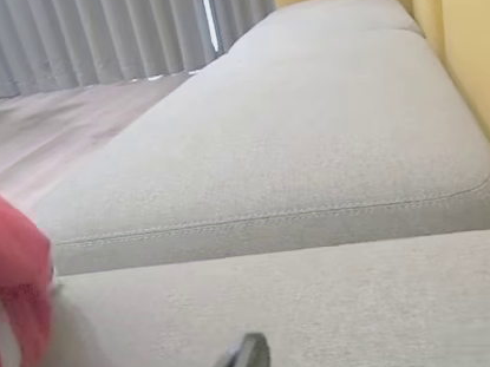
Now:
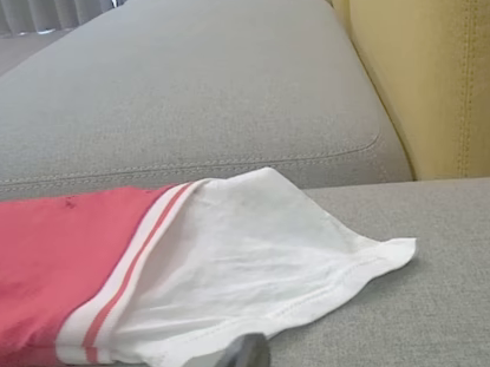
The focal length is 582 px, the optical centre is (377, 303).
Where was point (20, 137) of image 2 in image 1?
[151, 188]
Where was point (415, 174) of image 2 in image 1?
out of view
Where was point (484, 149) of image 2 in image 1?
out of view
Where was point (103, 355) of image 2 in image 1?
out of view
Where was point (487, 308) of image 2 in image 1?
out of view
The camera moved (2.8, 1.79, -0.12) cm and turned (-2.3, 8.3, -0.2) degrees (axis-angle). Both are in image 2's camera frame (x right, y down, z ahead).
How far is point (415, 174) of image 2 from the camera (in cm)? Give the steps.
Same point in image 1: out of view, so can't triangulate
Depth ~ 63.3 cm
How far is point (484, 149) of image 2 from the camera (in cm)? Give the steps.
Same point in image 1: out of view, so can't triangulate
Depth ~ 52.2 cm
